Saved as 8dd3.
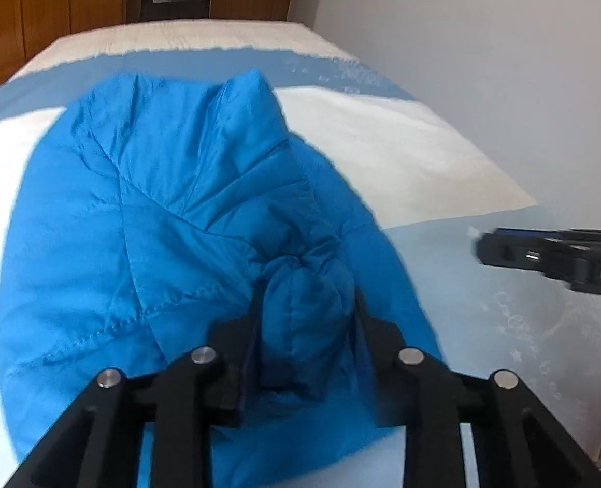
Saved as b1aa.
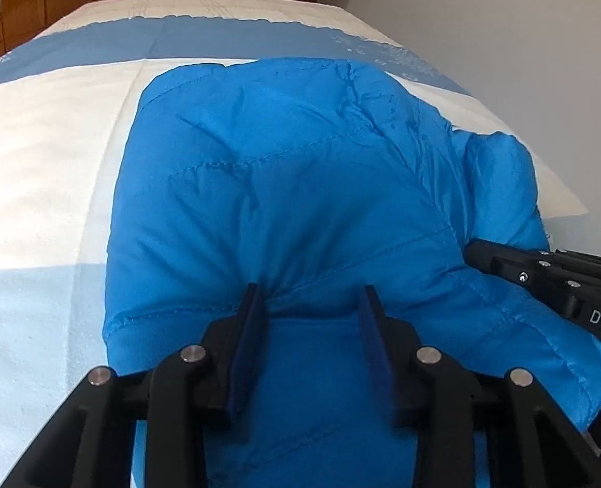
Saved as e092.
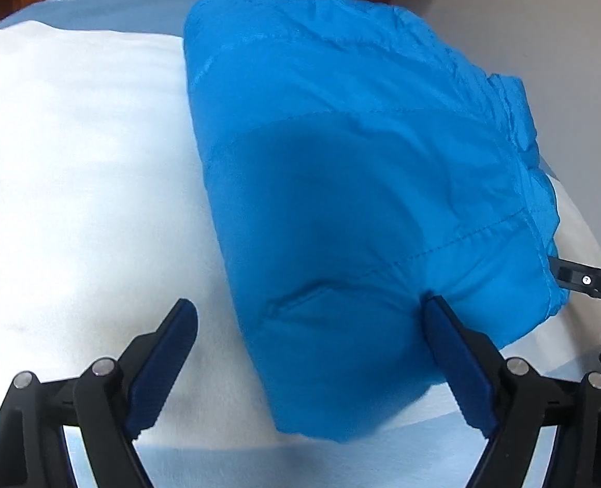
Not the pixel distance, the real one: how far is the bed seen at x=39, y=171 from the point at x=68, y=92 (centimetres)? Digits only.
8.0
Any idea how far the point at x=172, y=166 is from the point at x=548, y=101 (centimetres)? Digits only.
139.8
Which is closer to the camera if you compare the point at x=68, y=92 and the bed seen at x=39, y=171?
bed seen at x=39, y=171
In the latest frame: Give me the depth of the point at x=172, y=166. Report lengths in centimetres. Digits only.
16.7
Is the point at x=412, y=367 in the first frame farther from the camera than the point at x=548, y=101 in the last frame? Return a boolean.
False
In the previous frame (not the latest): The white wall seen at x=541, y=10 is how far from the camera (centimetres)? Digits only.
61.5
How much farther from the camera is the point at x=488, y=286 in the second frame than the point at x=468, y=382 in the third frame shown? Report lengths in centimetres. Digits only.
5.2
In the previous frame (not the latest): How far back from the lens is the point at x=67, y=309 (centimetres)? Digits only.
13.7
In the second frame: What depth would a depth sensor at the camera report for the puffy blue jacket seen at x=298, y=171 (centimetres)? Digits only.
14.3
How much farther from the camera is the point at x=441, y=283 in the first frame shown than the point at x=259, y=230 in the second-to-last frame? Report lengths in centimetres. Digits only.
13.1
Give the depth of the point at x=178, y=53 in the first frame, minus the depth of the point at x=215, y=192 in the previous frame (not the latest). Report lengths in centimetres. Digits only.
45.6
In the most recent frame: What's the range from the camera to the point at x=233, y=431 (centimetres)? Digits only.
11.2
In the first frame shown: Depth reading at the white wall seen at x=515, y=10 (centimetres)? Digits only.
65.2
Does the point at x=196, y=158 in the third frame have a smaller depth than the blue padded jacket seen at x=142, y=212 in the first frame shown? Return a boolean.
False
